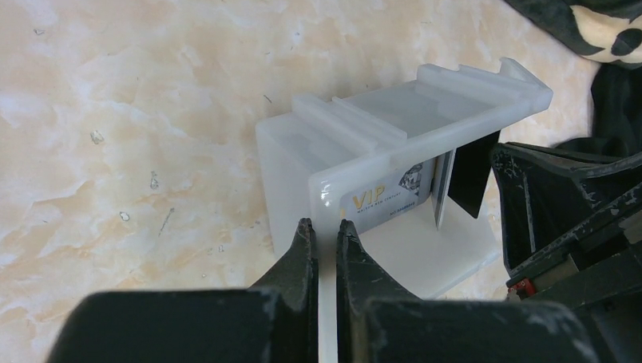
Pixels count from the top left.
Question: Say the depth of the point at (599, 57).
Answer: 39.8cm

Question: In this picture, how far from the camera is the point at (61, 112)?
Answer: 19.1cm

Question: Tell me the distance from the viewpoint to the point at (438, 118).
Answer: 16.5cm

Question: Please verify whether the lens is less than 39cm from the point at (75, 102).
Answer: Yes

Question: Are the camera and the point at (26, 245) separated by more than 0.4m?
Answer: No

